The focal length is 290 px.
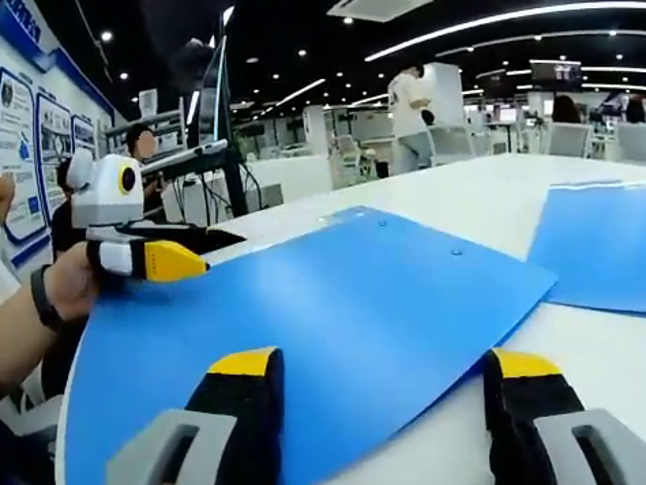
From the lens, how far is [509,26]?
283.5 centimetres

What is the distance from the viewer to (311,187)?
2.06 meters

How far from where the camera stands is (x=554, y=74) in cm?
179.5

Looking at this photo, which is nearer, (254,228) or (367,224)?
(367,224)

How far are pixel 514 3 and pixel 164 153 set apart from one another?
551.9 cm

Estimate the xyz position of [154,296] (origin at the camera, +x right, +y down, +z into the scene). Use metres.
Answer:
(-0.156, 0.050, 0.229)

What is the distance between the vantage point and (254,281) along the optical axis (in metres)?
0.23

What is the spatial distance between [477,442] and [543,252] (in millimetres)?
173

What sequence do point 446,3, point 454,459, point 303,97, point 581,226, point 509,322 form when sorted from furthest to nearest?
point 303,97
point 446,3
point 581,226
point 509,322
point 454,459

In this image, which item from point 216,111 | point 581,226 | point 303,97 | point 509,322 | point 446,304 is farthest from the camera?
point 303,97

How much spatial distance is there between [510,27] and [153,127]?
5.95 m

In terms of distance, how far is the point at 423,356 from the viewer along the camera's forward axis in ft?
0.41

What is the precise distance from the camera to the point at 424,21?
10.324ft

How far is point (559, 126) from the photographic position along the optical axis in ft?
4.90

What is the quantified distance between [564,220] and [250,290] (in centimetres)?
29.5

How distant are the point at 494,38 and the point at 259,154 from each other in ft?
15.66

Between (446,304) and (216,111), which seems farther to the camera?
(216,111)

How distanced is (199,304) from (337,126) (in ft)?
16.94

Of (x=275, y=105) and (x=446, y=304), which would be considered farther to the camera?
(x=275, y=105)

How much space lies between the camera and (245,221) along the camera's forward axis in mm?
466

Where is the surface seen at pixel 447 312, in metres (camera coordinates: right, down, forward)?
(0.068, 0.041, 0.148)

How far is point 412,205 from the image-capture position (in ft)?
1.31

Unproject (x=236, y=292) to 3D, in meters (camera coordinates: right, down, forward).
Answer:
(-0.069, 0.039, 0.217)
